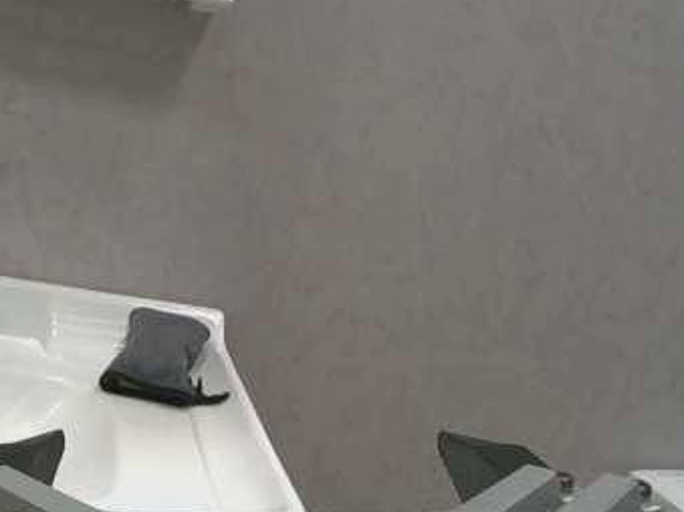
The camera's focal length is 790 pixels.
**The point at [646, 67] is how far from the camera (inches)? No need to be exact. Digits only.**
46

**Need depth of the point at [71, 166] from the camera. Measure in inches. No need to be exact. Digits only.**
37

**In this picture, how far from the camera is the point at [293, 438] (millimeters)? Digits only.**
1130

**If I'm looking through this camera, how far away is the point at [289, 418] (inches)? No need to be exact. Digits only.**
44

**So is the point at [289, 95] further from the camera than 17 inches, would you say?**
yes

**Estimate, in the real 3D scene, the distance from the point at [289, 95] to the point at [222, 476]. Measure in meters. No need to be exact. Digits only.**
0.51

